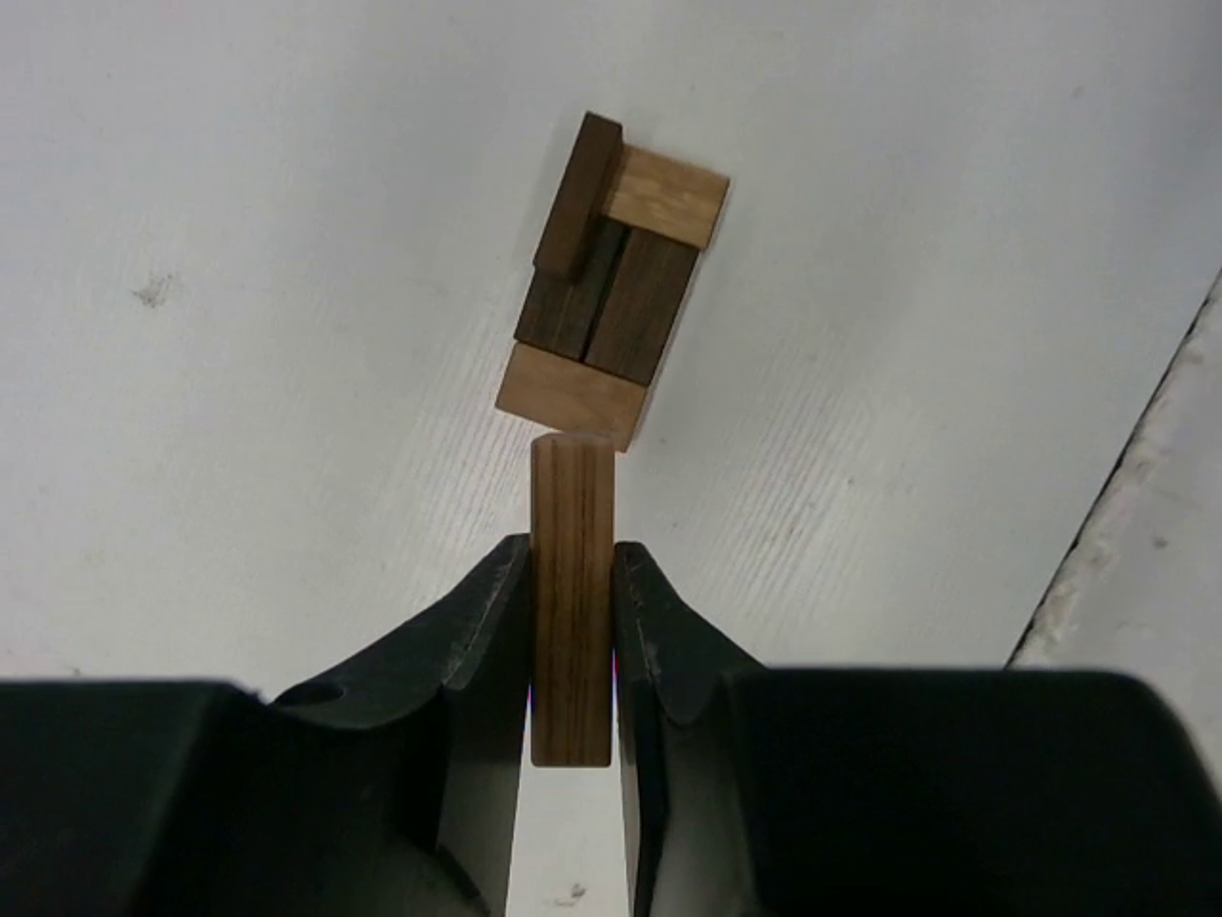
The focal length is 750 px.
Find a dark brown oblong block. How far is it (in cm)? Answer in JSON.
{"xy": [600, 138], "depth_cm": 27.1}
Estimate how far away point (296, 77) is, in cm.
32.8
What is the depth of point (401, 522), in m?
0.353
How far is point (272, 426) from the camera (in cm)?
35.0
